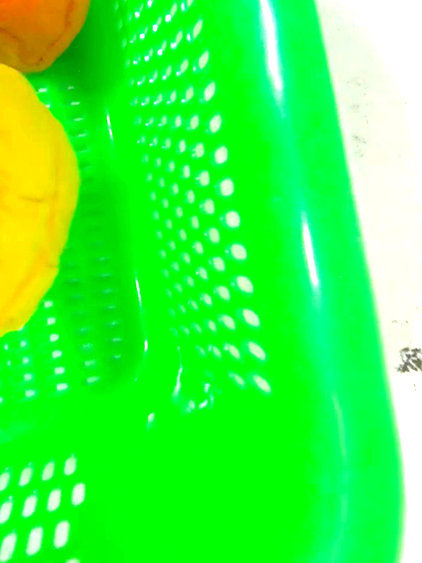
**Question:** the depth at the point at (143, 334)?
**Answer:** 16.5 centimetres.

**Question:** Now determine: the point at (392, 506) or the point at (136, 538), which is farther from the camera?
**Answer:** The point at (136, 538).

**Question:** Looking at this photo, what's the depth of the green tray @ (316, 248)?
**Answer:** 7.5 centimetres.

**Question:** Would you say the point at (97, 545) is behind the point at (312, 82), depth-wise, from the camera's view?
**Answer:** Yes.

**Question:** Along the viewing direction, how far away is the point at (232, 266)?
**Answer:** 9.4 centimetres.

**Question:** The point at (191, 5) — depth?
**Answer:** 7.9 centimetres.

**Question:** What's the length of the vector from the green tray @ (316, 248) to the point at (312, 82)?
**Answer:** 3.1 centimetres.

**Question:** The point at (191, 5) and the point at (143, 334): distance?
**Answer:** 12.1 centimetres.

